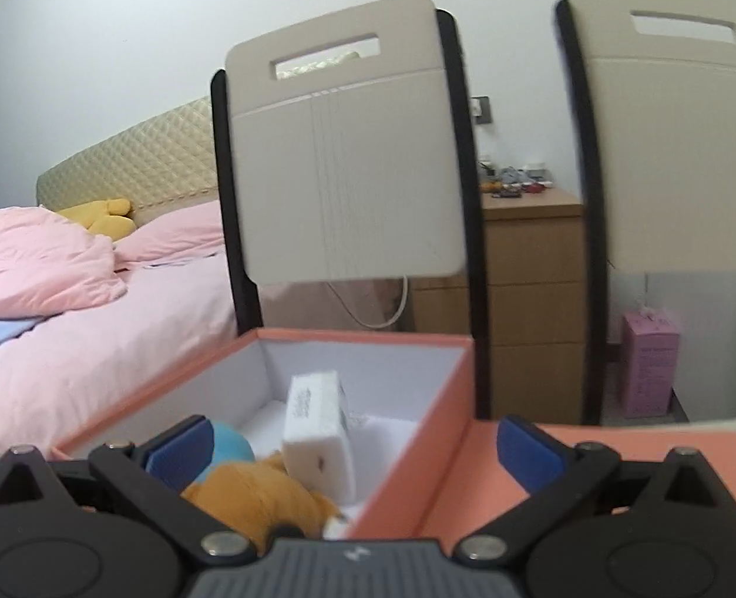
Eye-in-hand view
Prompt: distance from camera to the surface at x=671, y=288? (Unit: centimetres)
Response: 99.3 cm

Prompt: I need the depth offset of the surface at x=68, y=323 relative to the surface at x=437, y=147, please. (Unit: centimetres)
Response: 14.1 cm

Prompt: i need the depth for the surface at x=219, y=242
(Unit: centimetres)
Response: 101.9 cm

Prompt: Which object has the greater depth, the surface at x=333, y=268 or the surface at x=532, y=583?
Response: the surface at x=333, y=268

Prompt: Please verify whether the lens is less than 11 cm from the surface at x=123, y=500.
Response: yes

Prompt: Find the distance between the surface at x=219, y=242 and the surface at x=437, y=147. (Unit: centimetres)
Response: 71.4 cm

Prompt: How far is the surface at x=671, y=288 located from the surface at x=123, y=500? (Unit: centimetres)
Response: 128.0 cm

